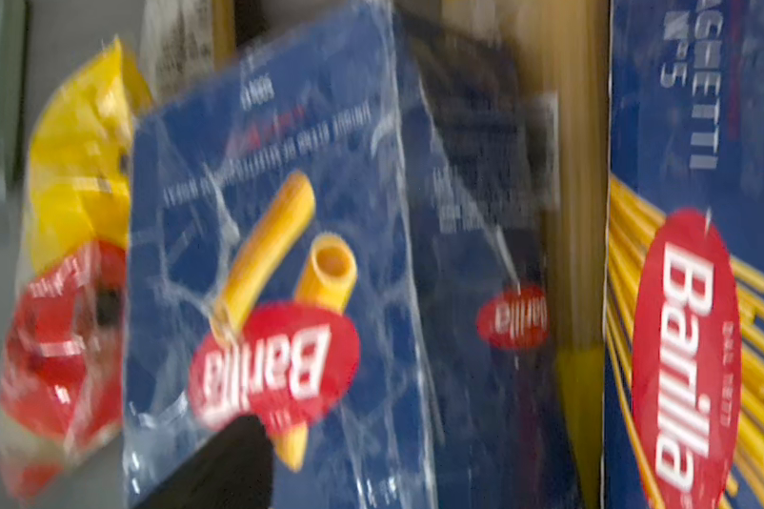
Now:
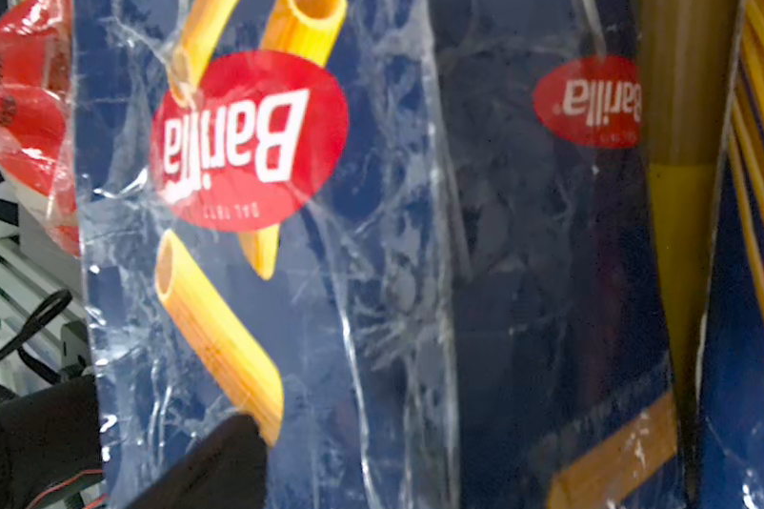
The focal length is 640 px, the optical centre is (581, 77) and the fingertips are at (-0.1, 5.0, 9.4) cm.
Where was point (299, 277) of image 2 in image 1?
[322, 461]
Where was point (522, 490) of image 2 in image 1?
out of view
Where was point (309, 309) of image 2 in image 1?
[330, 483]
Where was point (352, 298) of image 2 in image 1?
[365, 468]
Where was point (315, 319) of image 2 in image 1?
[335, 490]
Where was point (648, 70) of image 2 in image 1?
[553, 287]
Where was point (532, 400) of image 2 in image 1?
out of view
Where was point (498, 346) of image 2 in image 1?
[463, 485]
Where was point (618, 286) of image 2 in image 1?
[539, 437]
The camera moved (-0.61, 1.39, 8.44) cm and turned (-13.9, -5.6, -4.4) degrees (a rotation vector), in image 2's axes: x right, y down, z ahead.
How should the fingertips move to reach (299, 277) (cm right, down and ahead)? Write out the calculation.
In image 1: (322, 461)
Lens distortion: small
With the camera's turn undone = (322, 461) rotated by (13.9, 5.6, 4.4) degrees = (395, 250)
Disparity in x = 395 - 299 = 96 px
Pixels from centre = 395 - 581 = -186 px
Depth = (focal length * move right - pixels from centre * move ahead) / disparity = (640 * (-0.61) - (-186) * 8.44) / 96 = (-390.4 - (-1569.84)) / 96 = 1179.44 / 96 = 12.3 cm
Right of the camera ~ -5.4 cm
Down from the camera ~ 3.6 cm
Offset = (right, down, depth) - fingertips = (-5.4, 3.6, 12.3) - (-0.1, 5.0, 9.4) = (-5.3, -1.4, 2.9) cm
Is that point where the fingertips would close? no
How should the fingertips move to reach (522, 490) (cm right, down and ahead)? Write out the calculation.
In image 1: out of view, so can't triangulate
Depth by eye ~ 9.7 cm
Right of the camera ~ -0.9 cm
Down from the camera ~ 5.9 cm
Offset = (right, down, depth) - fingertips = (-0.9, 5.9, 9.7) - (-0.1, 5.0, 9.4) = (-0.8, 0.9, 0.3) cm
Is that point where the fingertips would close? yes
